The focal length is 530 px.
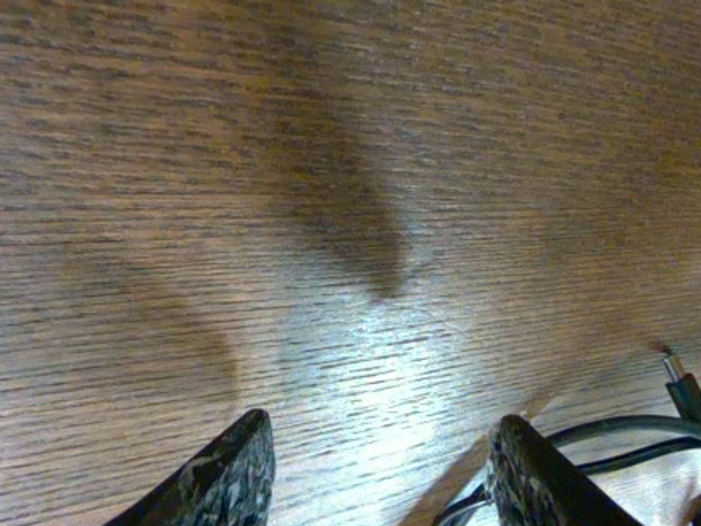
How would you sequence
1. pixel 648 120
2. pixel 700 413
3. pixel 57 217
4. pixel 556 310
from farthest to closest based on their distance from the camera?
pixel 700 413
pixel 556 310
pixel 648 120
pixel 57 217

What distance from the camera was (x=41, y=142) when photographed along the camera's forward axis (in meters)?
0.071

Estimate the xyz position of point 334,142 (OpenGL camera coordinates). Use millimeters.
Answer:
(-2, 19, -84)

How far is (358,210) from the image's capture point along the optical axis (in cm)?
9.2

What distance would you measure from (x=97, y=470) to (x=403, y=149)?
0.270 ft

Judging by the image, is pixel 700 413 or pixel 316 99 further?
pixel 700 413

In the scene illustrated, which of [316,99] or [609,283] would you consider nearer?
[316,99]

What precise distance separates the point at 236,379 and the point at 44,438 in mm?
33

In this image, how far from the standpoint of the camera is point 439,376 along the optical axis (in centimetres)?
12.2

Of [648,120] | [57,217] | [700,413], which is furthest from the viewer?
[700,413]

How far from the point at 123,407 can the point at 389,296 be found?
0.172ft

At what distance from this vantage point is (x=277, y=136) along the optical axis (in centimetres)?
8.1

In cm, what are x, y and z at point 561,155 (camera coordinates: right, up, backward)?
(4.2, 2.1, -10.0)

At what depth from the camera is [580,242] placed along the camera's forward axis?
0.376ft

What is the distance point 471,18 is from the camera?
81mm

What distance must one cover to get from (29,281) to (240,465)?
0.134ft

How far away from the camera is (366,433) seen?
0.123m

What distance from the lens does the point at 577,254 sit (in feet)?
0.382

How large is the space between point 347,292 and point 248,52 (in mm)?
46

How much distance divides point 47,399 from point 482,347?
0.087 metres

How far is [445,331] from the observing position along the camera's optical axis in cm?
11.5

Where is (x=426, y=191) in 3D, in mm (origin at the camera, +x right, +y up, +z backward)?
(14, 13, -94)

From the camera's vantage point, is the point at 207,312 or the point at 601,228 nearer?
the point at 207,312
